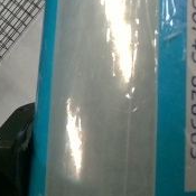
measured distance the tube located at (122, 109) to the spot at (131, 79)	0.7 centimetres
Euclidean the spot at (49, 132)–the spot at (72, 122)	0.7 centimetres
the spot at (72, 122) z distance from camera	6.1 centimetres
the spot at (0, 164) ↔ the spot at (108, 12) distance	4.8 centimetres
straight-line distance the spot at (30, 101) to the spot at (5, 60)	7.9 centimetres
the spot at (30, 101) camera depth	25.8 centimetres
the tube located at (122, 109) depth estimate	5.8 centimetres
